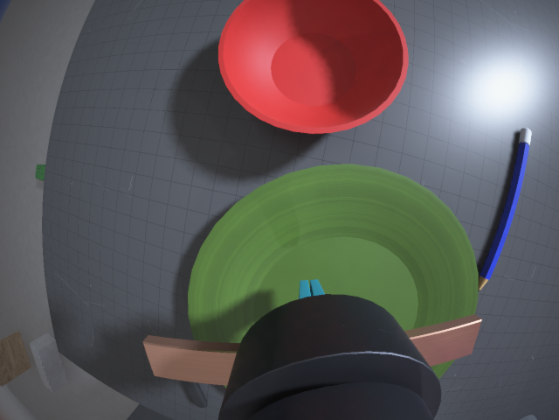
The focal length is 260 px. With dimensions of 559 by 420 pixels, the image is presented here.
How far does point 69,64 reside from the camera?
0.589ft

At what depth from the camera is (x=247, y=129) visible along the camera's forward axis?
0.164 meters

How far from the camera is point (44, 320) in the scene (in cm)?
144.5

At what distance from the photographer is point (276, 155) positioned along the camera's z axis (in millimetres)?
164

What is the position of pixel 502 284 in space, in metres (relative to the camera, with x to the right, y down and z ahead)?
(0.182, 0.061, 0.150)

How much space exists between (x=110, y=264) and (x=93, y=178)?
77 mm

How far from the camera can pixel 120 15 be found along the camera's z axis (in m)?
0.168

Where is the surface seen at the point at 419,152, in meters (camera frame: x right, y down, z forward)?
(0.093, -0.038, 0.152)

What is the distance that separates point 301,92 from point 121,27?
18.8 centimetres

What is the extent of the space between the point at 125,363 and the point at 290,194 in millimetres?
239

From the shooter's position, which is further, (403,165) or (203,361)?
(403,165)

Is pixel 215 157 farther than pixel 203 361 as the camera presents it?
Yes

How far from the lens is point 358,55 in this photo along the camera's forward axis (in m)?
0.144

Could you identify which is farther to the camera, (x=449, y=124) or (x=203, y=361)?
(x=449, y=124)

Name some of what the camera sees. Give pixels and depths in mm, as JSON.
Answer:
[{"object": "plate", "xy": [334, 246], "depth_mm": 161}, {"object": "pencil", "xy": [507, 207], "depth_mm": 139}, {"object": "bowl", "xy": [314, 61], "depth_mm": 151}, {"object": "plug", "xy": [196, 394], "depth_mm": 184}]

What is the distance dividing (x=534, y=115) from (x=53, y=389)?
10.056ft

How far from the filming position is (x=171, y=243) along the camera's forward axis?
0.179 m

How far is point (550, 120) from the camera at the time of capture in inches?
5.11
